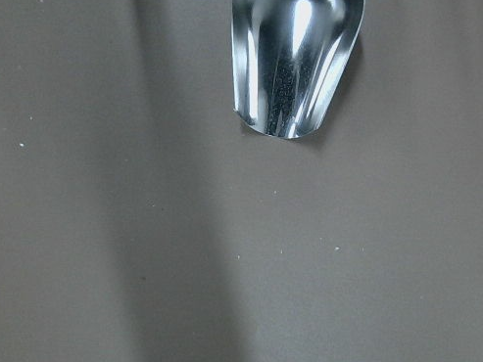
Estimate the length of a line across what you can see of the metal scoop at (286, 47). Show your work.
Physical span ≈ 9.1 cm
Edge pixels: (232, 47), (352, 47)
Span in the image = 352 − 232 = 120 px
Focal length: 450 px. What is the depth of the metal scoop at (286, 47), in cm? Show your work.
Distance = focal length × physical span / span in the image = 450 × 9.1 / 120 = 34.1 cm
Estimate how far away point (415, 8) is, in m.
0.363
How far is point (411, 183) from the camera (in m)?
0.371
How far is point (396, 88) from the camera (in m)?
0.367
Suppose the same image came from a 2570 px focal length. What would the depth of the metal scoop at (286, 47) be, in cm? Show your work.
Distance = focal length × physical span / span in the image = 2570 × 9.1 / 120 = 194.9 cm
